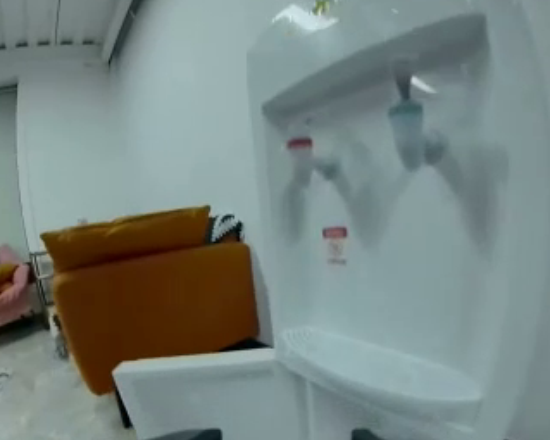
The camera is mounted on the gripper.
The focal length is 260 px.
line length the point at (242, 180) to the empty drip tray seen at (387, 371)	36 in
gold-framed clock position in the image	not in frame
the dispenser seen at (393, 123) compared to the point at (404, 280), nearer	the dispenser seen at (393, 123)
